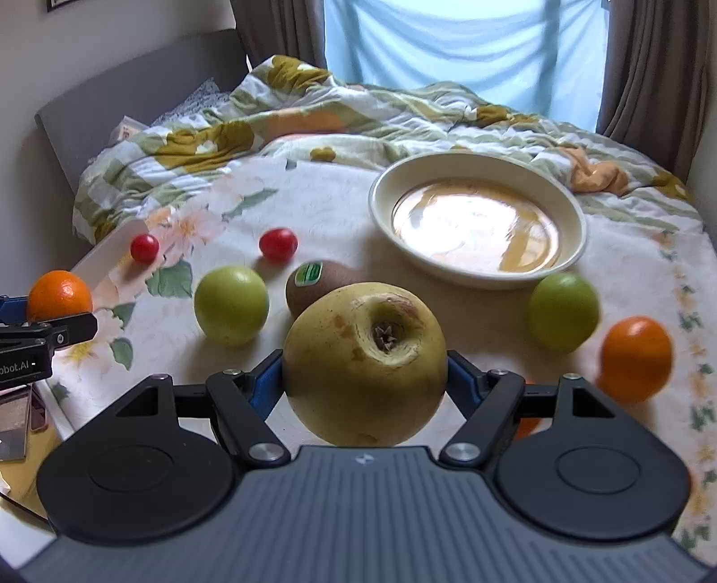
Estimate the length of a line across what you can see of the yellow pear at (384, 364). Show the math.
Physical span ≈ 5.7 cm
Edge pixels: (282, 364), (447, 364)
Apparent span = 447 - 282 = 165 px
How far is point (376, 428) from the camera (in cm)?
10.0
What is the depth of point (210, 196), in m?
0.376
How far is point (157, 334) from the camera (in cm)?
23.3
